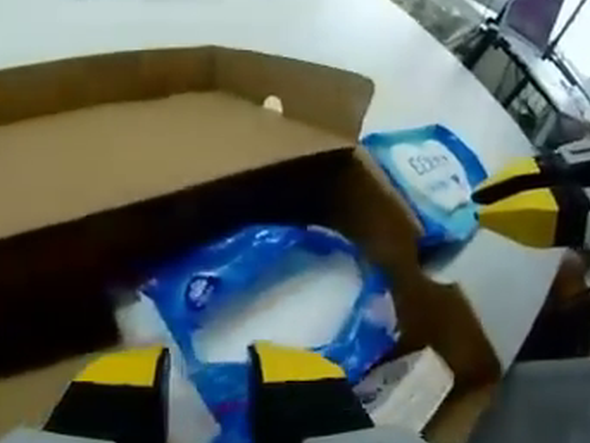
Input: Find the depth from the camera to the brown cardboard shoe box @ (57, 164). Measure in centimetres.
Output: That's 13.9 cm.
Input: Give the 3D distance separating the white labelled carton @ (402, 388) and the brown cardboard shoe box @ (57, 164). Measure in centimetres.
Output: Looks like 19.4 cm.
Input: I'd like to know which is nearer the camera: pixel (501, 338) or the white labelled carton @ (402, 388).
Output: Should be the white labelled carton @ (402, 388).
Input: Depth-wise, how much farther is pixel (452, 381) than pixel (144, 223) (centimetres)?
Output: Around 3.8 cm, I think.
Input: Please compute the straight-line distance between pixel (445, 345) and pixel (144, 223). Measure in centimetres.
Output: That's roughly 16.2 cm.
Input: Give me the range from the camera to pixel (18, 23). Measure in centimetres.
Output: Around 25.0 cm.
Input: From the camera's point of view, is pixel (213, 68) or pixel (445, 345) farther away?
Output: The farther one is pixel (213, 68).
